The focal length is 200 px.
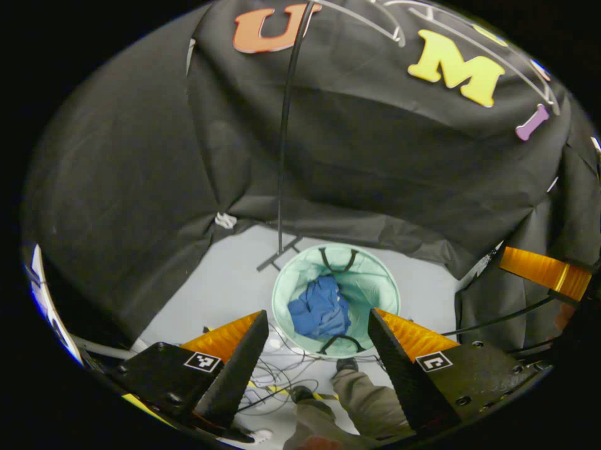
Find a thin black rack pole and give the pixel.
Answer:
[283, 144]

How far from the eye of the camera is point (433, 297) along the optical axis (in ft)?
2.814

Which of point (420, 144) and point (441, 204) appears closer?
point (420, 144)

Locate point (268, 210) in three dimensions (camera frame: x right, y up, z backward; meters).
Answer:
(-0.164, 0.086, -1.018)

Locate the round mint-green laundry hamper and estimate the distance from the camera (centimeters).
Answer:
[373,282], 54.2 centimeters

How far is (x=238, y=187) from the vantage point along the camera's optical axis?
922 mm

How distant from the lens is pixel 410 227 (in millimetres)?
908

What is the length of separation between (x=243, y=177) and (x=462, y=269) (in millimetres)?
1361

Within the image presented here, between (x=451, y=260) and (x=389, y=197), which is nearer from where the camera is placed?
(x=389, y=197)

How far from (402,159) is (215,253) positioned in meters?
0.984

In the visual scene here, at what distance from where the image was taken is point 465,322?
24.99 inches

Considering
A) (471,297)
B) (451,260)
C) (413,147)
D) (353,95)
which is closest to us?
(353,95)

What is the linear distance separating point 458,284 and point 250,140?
1425 millimetres

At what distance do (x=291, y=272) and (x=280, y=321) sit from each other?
0.540 ft

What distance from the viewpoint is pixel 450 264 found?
946mm

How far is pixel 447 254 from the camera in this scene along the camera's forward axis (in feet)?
3.027

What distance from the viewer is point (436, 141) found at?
52.1 cm

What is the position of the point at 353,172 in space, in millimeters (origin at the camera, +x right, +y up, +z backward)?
(202, 237, -737)

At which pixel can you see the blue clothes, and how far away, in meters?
(320,311), 0.642 meters

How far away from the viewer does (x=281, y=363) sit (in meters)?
0.600
